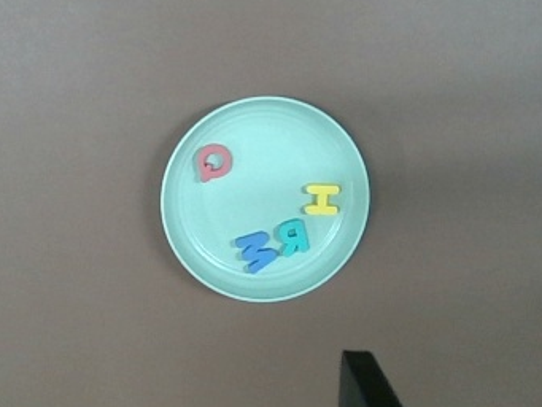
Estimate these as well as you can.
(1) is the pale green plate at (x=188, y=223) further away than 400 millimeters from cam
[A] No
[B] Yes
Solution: B
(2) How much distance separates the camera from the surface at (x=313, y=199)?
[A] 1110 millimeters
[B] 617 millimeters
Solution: B
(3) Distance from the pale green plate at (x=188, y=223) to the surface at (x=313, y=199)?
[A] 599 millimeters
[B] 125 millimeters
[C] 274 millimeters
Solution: B
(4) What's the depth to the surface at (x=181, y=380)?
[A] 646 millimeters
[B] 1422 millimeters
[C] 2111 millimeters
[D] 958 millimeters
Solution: A
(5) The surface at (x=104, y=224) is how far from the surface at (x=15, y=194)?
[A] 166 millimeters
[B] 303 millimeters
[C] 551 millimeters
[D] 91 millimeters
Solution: D
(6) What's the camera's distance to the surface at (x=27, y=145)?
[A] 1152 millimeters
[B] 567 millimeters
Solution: B
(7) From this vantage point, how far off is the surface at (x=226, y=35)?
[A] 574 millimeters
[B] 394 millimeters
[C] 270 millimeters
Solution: A
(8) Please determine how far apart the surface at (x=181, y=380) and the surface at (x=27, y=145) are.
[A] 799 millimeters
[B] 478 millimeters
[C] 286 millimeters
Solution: C
